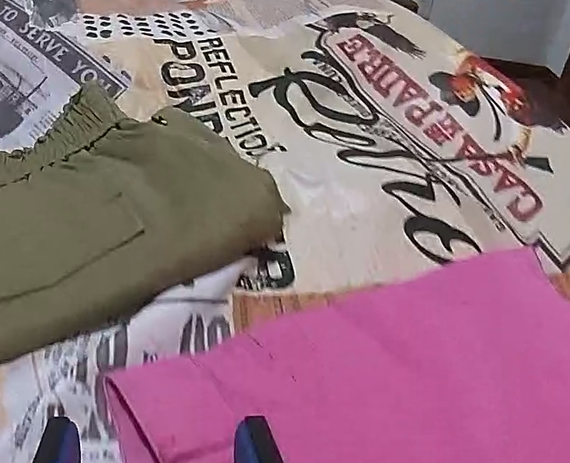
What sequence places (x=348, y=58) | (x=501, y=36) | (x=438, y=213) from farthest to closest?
(x=501, y=36) → (x=348, y=58) → (x=438, y=213)

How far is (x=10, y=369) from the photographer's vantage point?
0.730 ft

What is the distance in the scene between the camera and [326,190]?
1.144 feet

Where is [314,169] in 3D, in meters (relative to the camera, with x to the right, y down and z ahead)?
(0.021, -0.044, 0.363)

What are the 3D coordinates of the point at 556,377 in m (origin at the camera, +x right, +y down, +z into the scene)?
(0.171, 0.079, 0.273)

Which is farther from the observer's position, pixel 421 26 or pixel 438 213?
pixel 421 26

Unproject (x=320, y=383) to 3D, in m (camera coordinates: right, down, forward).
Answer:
(0.018, 0.071, 0.238)

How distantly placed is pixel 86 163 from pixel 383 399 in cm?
23.8

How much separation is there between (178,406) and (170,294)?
67 mm

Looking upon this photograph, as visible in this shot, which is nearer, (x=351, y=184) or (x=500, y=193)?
(x=351, y=184)

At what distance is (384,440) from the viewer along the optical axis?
0.216 meters

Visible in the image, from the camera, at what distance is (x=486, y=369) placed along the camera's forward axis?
0.269 meters

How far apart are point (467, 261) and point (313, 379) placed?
0.157 meters

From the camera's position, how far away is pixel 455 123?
465 mm

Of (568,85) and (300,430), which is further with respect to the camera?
(568,85)

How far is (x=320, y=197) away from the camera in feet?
1.128

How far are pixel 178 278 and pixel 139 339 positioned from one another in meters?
0.039

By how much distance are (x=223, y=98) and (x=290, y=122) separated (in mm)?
68

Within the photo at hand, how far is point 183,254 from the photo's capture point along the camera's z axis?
26.3cm

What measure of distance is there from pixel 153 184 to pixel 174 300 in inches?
3.42

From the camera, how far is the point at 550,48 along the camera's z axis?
2105 millimetres

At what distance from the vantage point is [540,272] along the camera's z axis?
1.158ft

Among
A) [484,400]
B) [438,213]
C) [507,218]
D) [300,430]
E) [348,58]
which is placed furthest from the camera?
[348,58]
